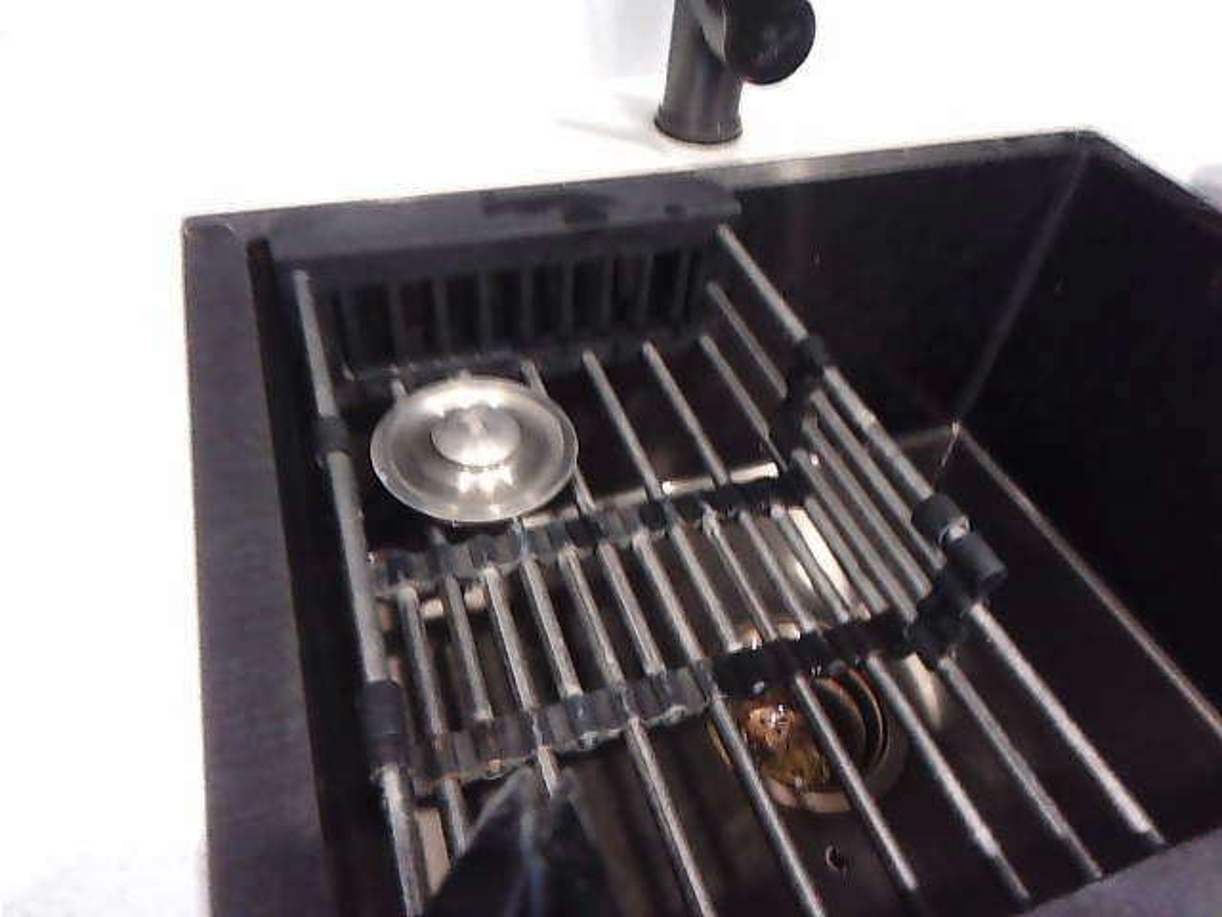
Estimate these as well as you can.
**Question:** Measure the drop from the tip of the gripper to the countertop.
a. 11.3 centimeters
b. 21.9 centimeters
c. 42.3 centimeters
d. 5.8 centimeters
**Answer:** a.

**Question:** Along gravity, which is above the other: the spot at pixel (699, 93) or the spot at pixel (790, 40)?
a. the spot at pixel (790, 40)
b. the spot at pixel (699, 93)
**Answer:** a.

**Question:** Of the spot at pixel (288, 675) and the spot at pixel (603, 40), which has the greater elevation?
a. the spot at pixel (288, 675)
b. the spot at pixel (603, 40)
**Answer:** b.

